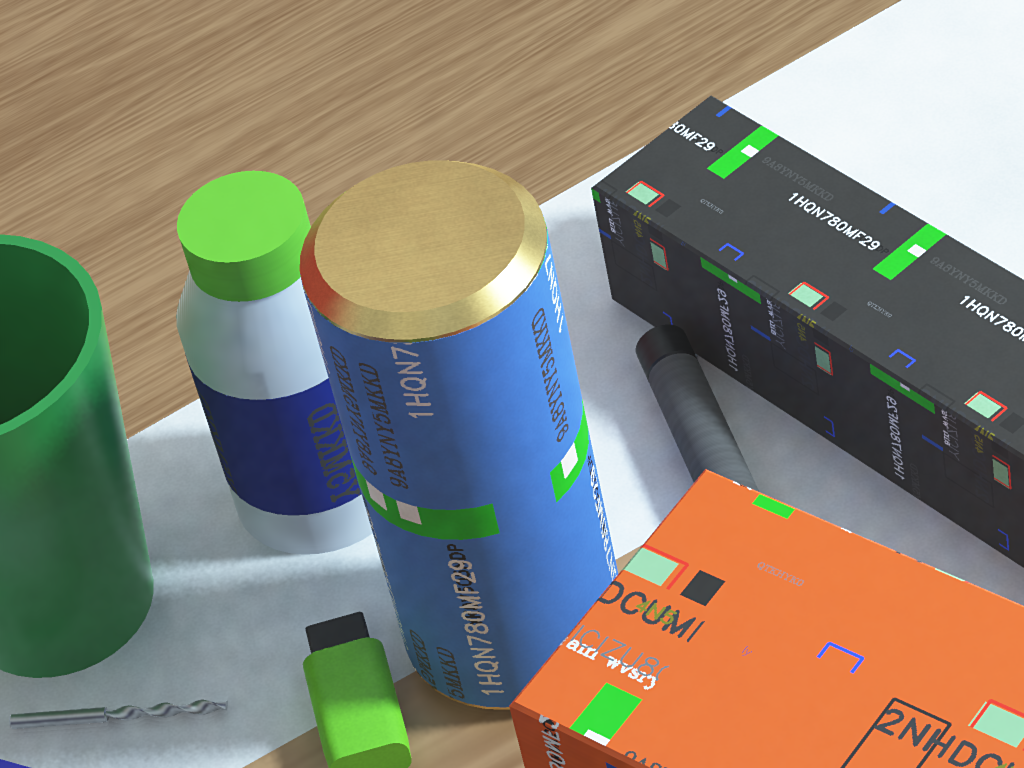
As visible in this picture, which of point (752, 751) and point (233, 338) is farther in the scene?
point (233, 338)

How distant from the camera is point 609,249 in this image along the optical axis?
2.844 ft

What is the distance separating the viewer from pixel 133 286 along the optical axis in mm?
2028

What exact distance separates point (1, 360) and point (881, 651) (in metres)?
0.310

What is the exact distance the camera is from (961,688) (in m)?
0.568

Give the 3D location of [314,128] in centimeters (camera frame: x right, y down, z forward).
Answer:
(-12.2, -15.8, 209.9)

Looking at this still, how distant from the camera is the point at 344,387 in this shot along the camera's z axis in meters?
0.725

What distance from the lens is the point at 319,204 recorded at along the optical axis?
205.2cm

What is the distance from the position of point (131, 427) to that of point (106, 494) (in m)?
1.163

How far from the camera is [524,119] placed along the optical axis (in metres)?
2.075

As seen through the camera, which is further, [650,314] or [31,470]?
[650,314]

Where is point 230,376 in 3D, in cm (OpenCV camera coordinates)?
(-6.6, -0.2, 79.6)

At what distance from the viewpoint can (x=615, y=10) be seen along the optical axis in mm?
2130

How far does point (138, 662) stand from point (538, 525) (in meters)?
0.128

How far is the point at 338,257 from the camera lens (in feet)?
2.344

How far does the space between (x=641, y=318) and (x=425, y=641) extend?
13.3 cm
